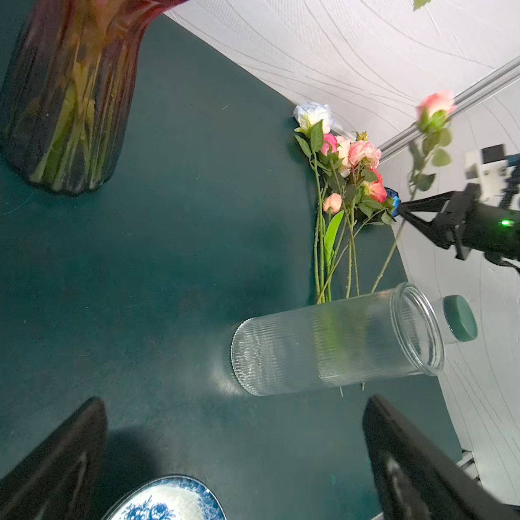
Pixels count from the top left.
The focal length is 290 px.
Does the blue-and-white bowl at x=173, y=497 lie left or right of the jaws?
left
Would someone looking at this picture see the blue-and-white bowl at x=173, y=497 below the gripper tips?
yes
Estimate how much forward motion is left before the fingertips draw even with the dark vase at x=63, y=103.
~17.7 cm
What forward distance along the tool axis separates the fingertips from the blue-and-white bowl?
~6.2 cm
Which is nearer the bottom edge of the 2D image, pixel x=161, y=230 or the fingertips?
the fingertips
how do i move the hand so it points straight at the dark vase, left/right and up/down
left by 12.7 cm and up by 8.2 cm
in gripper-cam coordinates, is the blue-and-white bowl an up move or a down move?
down
